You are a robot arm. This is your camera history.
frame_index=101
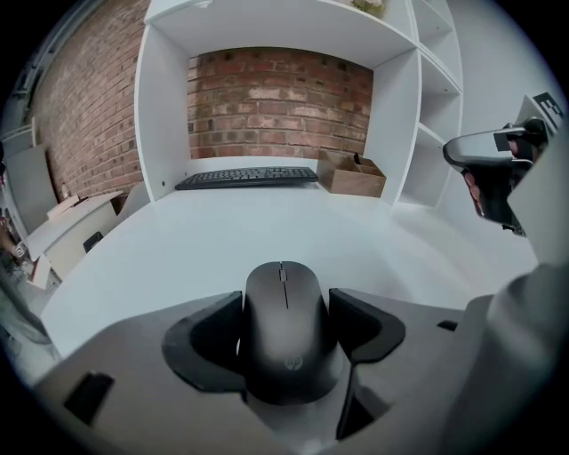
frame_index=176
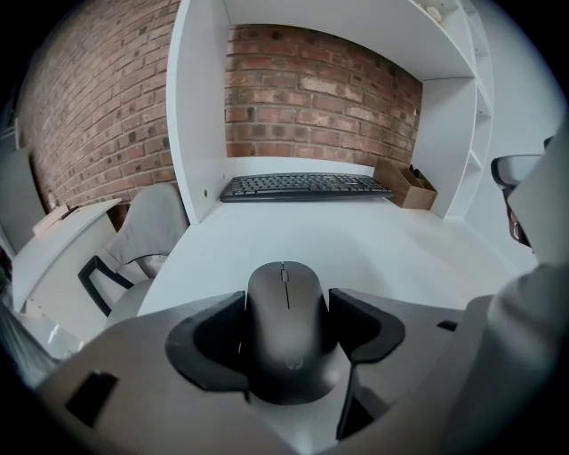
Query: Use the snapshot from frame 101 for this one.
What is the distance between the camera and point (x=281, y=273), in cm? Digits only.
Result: 9.9
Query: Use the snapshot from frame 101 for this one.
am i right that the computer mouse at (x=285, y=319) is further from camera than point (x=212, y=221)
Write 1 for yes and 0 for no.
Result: 0
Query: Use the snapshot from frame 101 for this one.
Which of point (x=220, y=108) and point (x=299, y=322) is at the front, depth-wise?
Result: point (x=299, y=322)
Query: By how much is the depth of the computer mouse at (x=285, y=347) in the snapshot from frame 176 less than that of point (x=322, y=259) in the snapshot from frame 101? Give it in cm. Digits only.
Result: 10.3
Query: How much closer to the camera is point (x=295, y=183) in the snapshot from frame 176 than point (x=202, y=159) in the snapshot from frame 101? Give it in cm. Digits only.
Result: 11.9
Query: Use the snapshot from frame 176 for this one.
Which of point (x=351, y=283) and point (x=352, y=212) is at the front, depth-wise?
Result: point (x=351, y=283)
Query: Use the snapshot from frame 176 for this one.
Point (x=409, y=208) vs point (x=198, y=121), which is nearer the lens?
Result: point (x=198, y=121)
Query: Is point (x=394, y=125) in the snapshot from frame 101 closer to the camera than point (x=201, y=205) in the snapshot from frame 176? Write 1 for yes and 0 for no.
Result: 0
